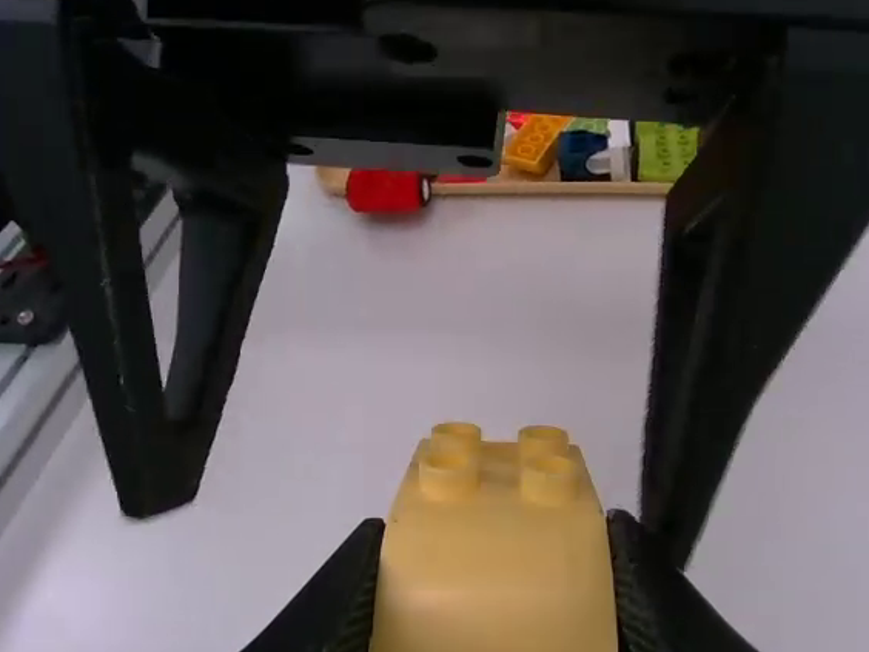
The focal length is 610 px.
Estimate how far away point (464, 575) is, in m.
0.079
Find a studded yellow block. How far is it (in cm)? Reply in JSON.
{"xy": [496, 604], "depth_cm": 7.7}
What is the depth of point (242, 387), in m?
0.390
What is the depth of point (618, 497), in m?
0.318
